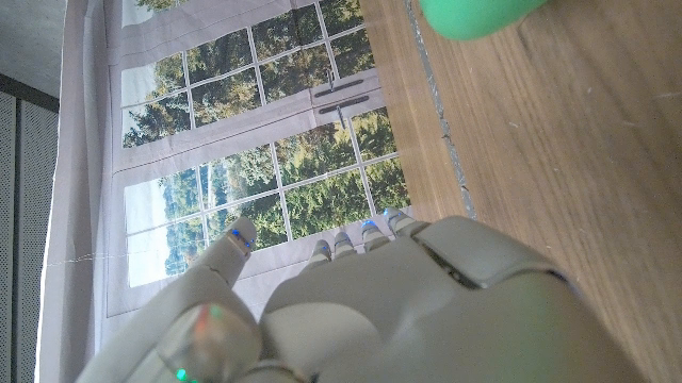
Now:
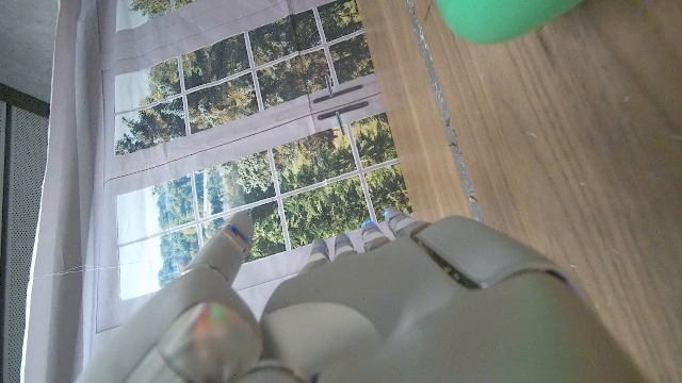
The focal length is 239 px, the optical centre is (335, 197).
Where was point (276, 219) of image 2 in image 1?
[278, 211]
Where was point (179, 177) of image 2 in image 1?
[184, 169]
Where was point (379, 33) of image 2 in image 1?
[379, 28]
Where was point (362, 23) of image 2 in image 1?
[363, 18]
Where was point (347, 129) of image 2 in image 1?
[348, 123]
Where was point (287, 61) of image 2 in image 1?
[289, 55]
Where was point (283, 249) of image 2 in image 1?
[285, 240]
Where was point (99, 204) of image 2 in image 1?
[108, 196]
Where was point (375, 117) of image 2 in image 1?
[375, 111]
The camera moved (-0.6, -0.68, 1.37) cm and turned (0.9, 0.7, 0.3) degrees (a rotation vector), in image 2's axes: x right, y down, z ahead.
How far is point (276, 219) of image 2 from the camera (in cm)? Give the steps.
Same point in image 1: (278, 211)
Lens distortion: small
Without the rotation = (278, 211) rotated by (-0.9, -0.7, -0.3) degrees = (275, 215)
Shift in y = 215 - 219 = -4 px, too small to triangulate
Depth by eye ~ 53.8 cm
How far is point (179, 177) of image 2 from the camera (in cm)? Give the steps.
Same point in image 1: (184, 169)
Lens distortion: small
Without the rotation = (184, 169) rotated by (-0.9, -0.7, -0.3) degrees = (180, 173)
Shift in y = 173 - 177 = -4 px, too small to triangulate
Depth by eye ~ 58.1 cm
